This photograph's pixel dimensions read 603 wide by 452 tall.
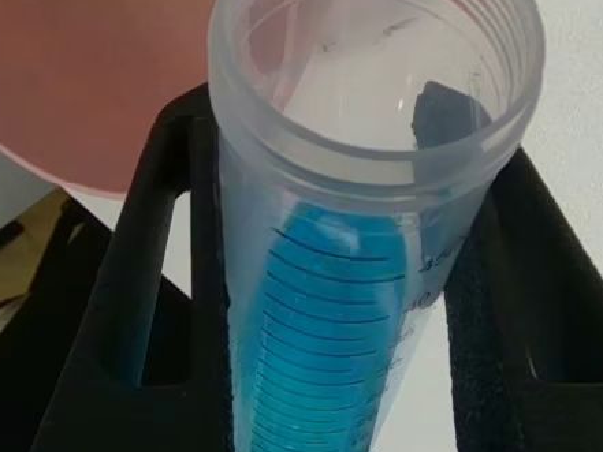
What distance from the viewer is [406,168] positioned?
9.0 cm

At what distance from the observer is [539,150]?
26.5cm

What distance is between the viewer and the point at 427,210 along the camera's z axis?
0.314 ft

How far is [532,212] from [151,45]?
0.204m

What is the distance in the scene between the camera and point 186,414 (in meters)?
0.079

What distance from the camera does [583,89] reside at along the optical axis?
0.247 meters

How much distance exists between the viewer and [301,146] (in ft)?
0.295

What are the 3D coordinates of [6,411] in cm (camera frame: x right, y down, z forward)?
(-27.2, 17.0, 81.6)

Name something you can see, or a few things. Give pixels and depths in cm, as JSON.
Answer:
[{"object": "pink bowl", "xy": [30, 27], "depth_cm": 27.6}]

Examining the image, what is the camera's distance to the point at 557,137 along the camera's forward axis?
0.259 metres

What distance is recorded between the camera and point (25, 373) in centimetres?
84.5

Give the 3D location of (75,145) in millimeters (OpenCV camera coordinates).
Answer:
(-68, -24, 261)
